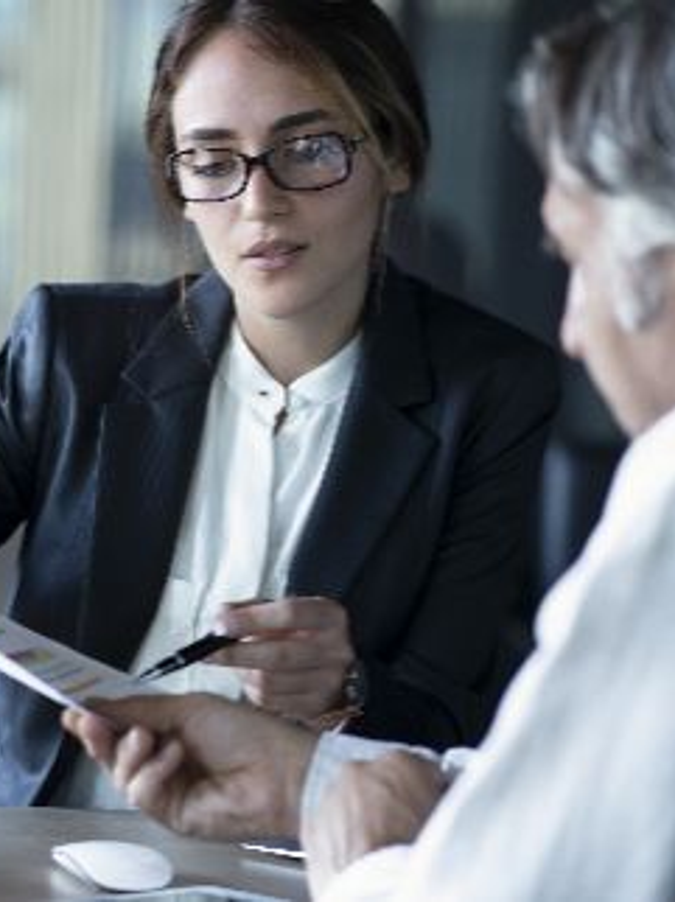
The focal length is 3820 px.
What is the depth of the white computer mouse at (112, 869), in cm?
247.5
